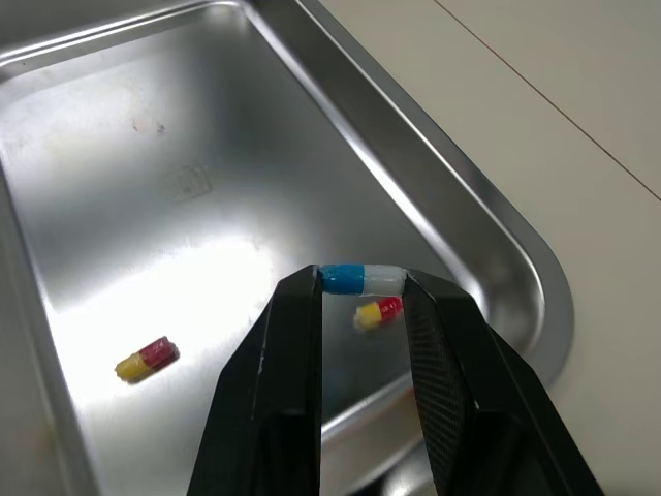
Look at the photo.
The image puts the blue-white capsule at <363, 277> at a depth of 3.8 in.
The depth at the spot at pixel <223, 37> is 9.8 in.
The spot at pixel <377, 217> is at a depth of 7.6 in.
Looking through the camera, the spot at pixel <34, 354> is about 5.8 in away.
